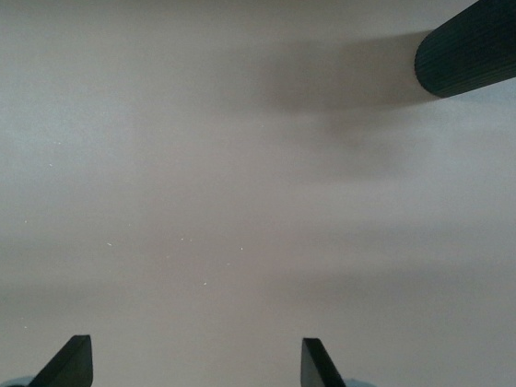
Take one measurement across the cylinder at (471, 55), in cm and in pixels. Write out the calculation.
Actual span ≈ 8.7 cm
Edges: (459, 14), (481, 87)
Span in pixels = √((481 − 459)² + (87 − 14)²) = 76 px
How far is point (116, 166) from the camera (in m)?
0.522
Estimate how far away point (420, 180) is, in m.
0.523
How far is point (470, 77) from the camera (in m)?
0.403
